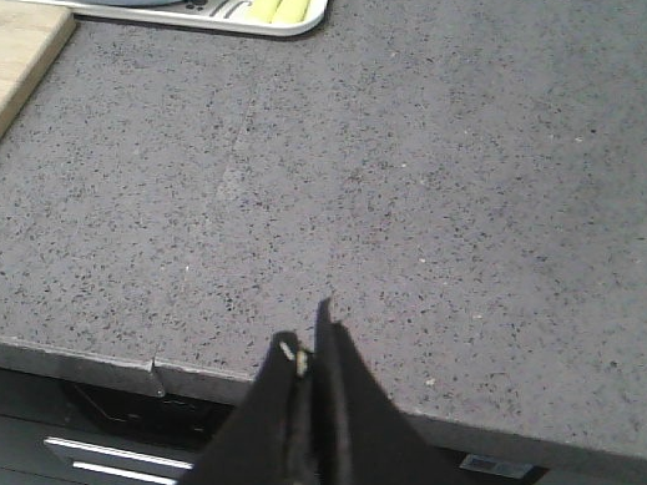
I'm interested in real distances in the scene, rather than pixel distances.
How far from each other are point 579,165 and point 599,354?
0.134m

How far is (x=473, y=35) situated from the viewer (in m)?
0.479

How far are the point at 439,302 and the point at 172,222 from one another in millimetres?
162

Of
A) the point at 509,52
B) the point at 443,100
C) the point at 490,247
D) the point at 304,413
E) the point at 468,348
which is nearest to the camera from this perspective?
the point at 304,413

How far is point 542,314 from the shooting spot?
1.112 ft

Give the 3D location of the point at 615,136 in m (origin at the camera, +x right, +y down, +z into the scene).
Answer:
(0.195, -0.071, 0.419)

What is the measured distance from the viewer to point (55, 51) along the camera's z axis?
17.84 inches

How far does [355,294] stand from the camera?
0.342m

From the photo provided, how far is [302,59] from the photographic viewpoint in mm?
457

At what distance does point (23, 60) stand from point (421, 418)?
366mm

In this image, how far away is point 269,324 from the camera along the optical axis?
0.330 metres

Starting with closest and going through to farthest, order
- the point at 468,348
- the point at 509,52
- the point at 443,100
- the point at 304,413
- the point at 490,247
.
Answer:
the point at 304,413
the point at 468,348
the point at 490,247
the point at 443,100
the point at 509,52

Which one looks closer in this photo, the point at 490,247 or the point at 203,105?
the point at 490,247

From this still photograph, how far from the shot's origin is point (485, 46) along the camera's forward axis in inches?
18.60

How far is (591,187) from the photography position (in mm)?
392

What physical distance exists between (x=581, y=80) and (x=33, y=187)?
386mm

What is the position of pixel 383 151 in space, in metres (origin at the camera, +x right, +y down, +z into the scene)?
(0.039, -0.060, 0.404)

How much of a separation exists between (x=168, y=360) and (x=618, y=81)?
1.208 ft

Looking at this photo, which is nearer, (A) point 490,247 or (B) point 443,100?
(A) point 490,247

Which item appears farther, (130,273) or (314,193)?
(314,193)

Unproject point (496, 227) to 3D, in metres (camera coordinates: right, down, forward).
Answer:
(0.103, -0.009, 0.372)

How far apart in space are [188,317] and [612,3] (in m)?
0.427

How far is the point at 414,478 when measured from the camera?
0.070m
